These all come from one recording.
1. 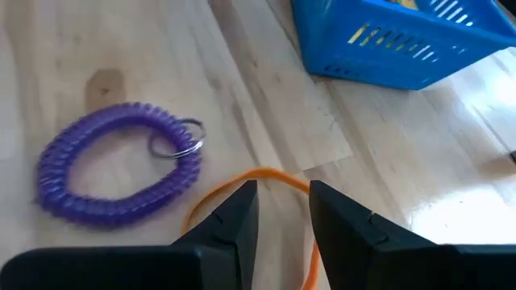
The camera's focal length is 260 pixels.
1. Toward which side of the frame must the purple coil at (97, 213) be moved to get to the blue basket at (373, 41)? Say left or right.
right
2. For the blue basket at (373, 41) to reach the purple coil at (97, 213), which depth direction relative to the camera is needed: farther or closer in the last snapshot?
closer
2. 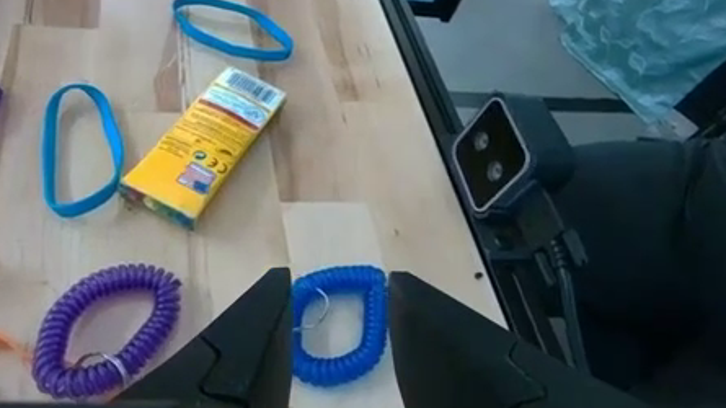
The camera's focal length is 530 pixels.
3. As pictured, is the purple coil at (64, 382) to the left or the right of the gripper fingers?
left
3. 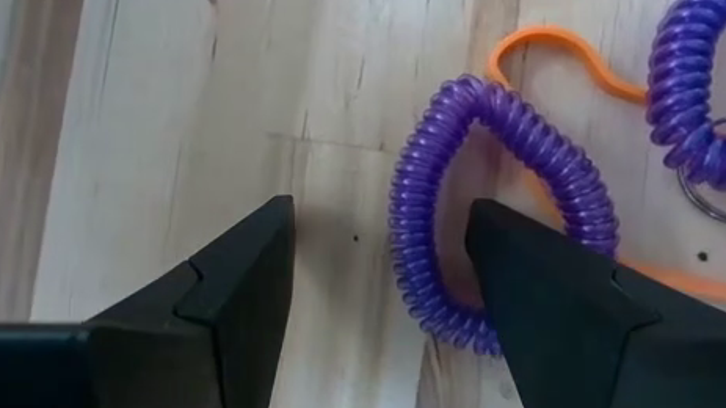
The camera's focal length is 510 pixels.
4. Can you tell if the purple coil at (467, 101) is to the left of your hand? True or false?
False.
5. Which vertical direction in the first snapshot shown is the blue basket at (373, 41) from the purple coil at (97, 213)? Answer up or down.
up
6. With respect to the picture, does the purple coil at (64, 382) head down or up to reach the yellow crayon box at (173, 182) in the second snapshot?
up
